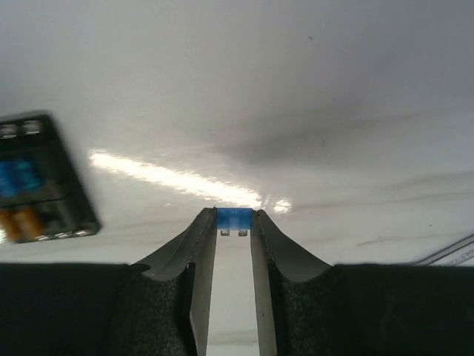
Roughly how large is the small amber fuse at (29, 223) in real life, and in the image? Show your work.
Physical size ≈ 2.0 cm
Edges: (22, 209), (37, 237)
Size in pixels = √((37 - 22)² + (237 - 209)²) = 32 px
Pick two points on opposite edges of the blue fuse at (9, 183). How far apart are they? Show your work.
Physical size ≈ 2.0 cm
Edges: (9, 162), (9, 196)
Size in pixels = 196 - 162 = 34 px
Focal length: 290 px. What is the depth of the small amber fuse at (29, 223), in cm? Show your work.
Depth = focal length · physical size / size in pixels = 290 · 2.0 / 32 = 18.1 cm
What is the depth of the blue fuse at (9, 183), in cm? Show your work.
Depth = focal length · physical size / size in pixels = 290 · 2.0 / 34 = 17.1 cm
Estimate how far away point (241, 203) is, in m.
0.19
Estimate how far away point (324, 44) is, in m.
0.14
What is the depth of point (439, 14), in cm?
13.6
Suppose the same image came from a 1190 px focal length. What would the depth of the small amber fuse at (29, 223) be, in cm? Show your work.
Depth = focal length · physical size / size in pixels = 1190 · 2.0 / 32 = 74.4 cm
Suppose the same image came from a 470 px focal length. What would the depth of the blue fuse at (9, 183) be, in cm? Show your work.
Depth = focal length · physical size / size in pixels = 470 · 2.0 / 34 = 27.6 cm
